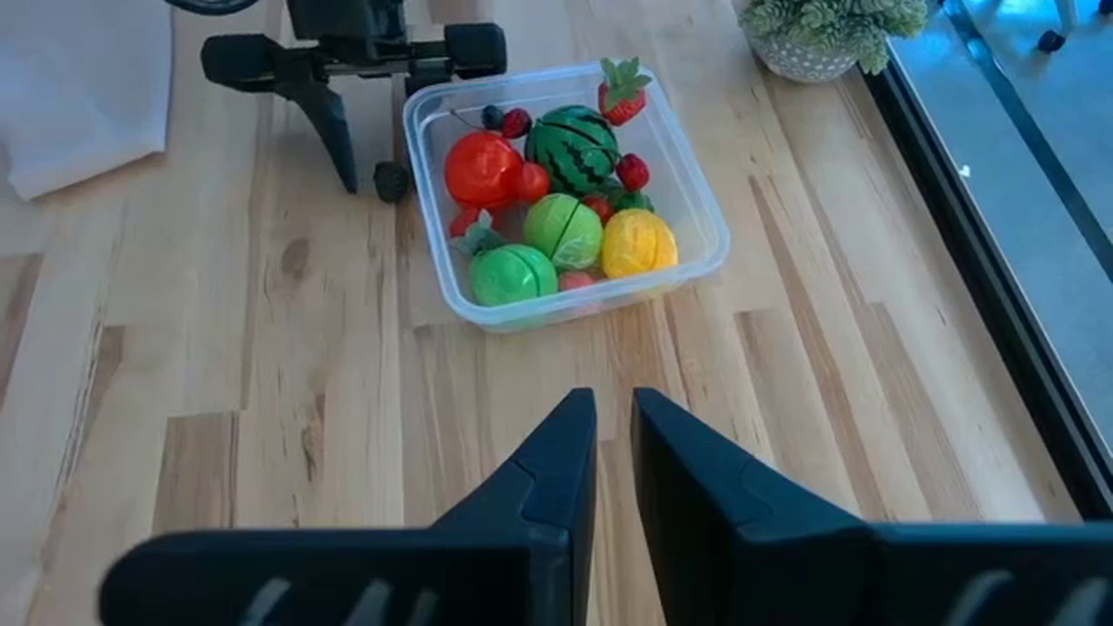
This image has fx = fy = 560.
- the produce at (562, 228) - width: 5.3 centimeters
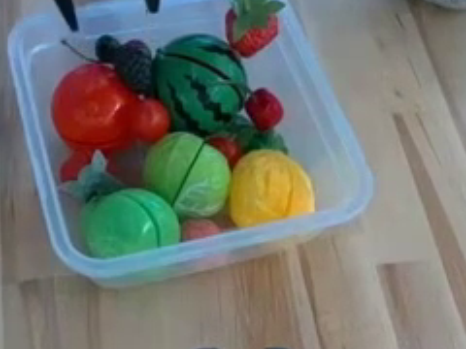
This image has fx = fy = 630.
- the striped dark green melon - width: 5.6 centimeters
